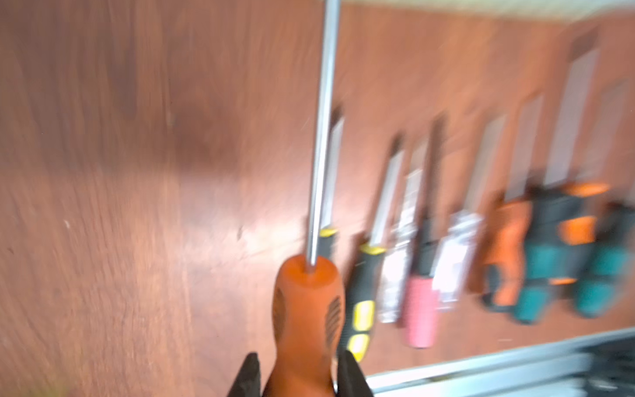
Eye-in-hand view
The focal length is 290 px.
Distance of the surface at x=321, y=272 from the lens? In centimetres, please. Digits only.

7.8

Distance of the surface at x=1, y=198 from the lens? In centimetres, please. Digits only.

14.8

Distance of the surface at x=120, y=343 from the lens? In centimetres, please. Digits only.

18.9

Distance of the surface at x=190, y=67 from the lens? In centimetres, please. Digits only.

15.5

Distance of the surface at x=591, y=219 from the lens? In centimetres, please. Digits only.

27.5

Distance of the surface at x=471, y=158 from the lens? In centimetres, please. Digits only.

22.1

